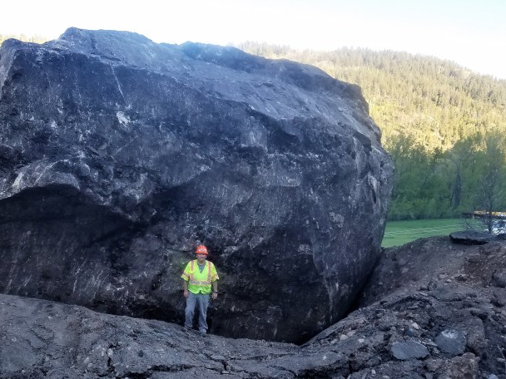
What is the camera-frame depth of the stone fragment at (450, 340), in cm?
536.7
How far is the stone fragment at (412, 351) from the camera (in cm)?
522.3
